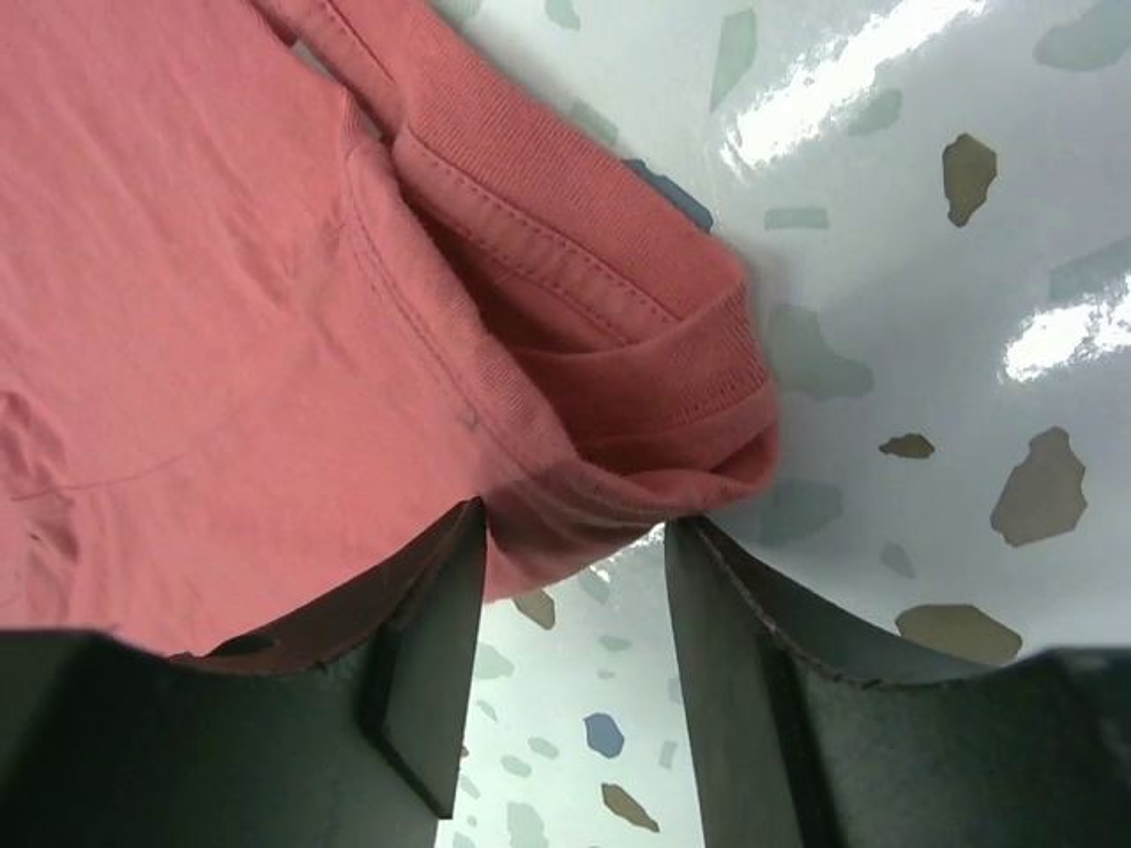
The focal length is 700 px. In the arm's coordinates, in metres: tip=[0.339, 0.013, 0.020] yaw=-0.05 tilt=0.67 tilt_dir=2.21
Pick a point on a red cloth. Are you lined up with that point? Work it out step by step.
Red cloth: pixel (292, 334)
Going straight down, the gripper lands at: (573, 518)
Gap right in the picture ~ -0.077 m
Gap up in the picture ~ 0.032 m
Picture right, in the arm's axes = (cos(yaw), sin(yaw)) = (cos(-0.05), sin(-0.05)) = (0.999, -0.050)
Picture up, in the arm's axes = (-sin(yaw), cos(yaw)) = (0.050, 0.999)
Move = gap right * picture right + gap up * picture up = -0.077 * (0.999, -0.050) + 0.032 * (0.050, 0.999) = (-0.075, 0.036) m
Goal = tip + move = (0.339, 0.013) + (-0.075, 0.036) = (0.264, 0.049) m
Length of the move = sqrt((-0.075)**2 + 0.036**2) = 0.083 m
Lined up (within 0.02 m)? 0.083 >= 0.02, so no
